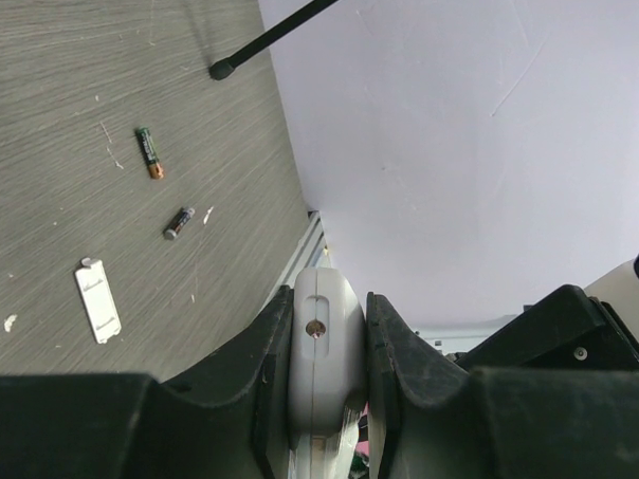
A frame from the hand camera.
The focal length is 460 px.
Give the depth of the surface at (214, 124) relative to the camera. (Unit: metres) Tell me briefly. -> 0.502 m.
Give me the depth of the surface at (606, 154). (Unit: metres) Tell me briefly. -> Around 0.657 m.
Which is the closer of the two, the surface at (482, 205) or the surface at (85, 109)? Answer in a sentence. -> The surface at (85, 109) is closer.
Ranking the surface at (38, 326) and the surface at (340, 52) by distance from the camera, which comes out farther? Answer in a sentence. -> The surface at (340, 52) is farther.
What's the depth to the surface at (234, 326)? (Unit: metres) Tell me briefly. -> Looks like 0.516 m.
